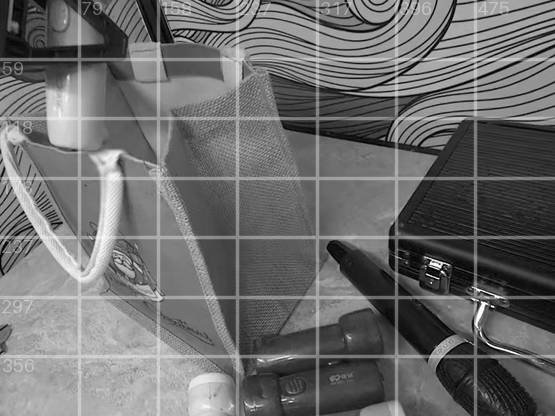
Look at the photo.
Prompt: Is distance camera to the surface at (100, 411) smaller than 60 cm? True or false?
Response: true

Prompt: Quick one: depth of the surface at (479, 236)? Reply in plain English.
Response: It's 38.3 cm away.

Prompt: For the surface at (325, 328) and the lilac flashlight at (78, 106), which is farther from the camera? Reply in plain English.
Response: The surface at (325, 328).

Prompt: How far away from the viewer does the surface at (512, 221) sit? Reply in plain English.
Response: The surface at (512, 221) sits about 38.9 cm away.

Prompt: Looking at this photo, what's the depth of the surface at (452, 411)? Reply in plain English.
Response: Around 33.4 cm.

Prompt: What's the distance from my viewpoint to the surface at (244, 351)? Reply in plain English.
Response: 36.8 cm from the camera.

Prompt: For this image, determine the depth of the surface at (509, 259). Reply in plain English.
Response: Depth: 35.7 cm.

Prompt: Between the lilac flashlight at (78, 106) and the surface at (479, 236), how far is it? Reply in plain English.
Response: ~35.6 cm

